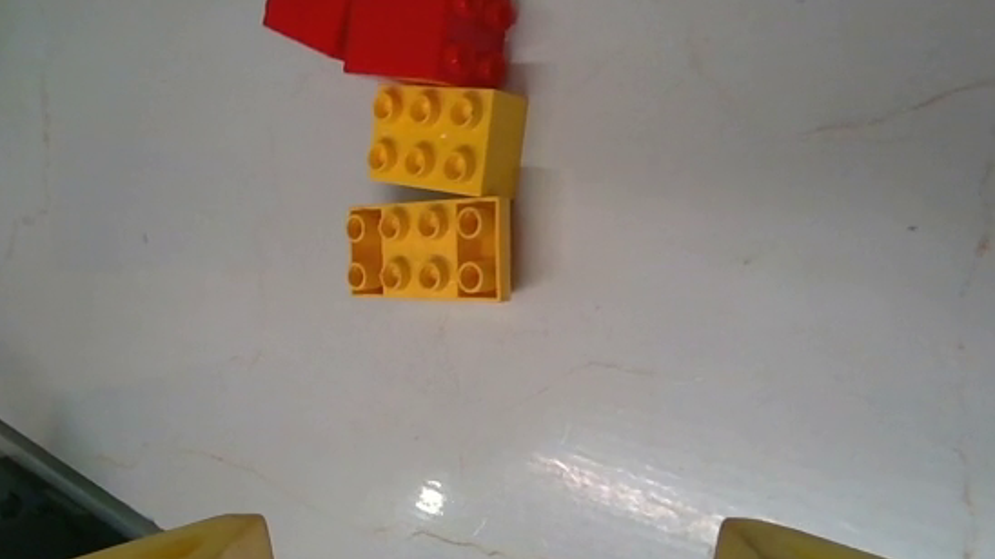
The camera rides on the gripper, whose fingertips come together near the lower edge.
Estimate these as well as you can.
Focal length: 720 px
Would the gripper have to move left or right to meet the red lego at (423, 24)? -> left
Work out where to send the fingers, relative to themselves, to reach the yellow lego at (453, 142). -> left by 0.012 meters, up by 0.017 meters, forward by 0.146 meters
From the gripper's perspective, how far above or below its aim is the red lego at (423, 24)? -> up by 0.050 meters
